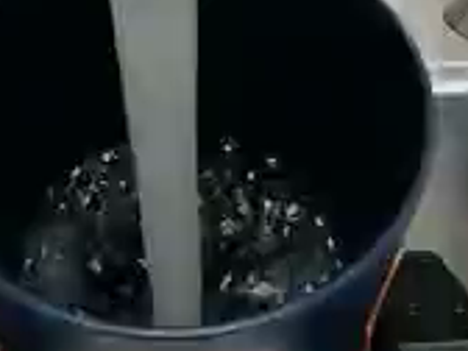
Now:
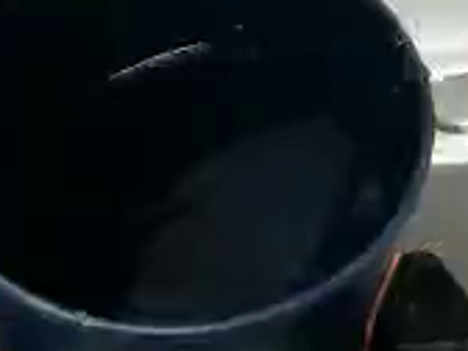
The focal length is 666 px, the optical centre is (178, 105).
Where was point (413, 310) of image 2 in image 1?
on the gripper
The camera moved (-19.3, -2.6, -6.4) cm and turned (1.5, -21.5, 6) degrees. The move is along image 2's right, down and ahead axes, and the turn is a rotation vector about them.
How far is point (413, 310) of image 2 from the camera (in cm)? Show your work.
In image 1: it moves with the camera, so can't triangulate
Depth ~ 12.6 cm
